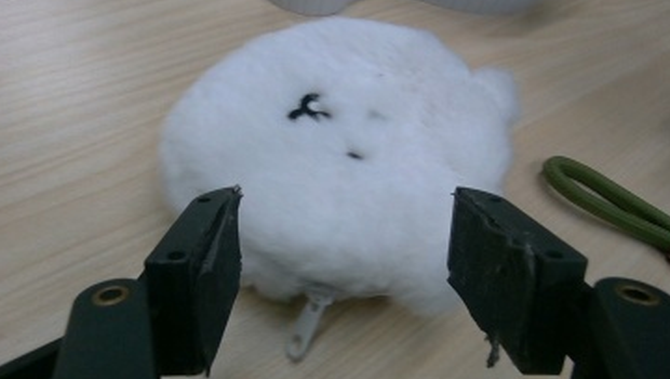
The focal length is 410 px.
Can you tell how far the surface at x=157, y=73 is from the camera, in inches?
7 in
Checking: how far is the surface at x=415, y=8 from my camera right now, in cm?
25 cm
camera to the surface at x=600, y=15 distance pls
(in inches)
11 in
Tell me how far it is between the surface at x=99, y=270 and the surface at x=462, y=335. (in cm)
12 cm
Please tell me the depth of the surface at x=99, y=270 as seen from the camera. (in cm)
13 cm
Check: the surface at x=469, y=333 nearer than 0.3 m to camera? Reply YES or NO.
YES
